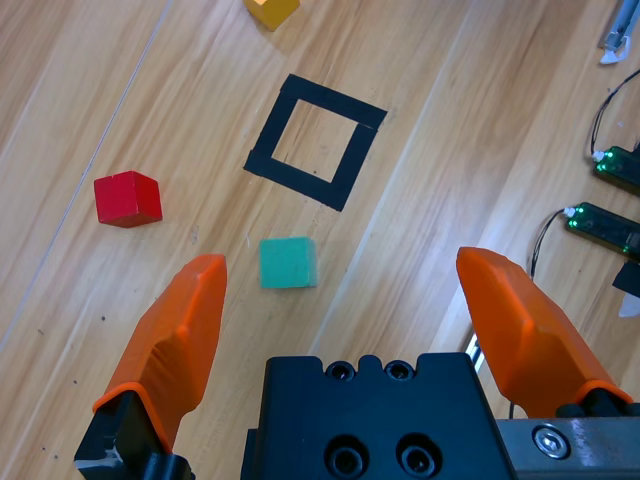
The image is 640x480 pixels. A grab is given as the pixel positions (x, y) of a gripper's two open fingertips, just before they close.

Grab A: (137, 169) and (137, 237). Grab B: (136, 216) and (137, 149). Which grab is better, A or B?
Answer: A

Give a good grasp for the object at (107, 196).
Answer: [[132, 168], [140, 239]]

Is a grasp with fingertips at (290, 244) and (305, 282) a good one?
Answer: No

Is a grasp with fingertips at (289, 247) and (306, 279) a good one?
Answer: No

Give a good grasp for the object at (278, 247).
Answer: [[258, 265], [327, 263]]

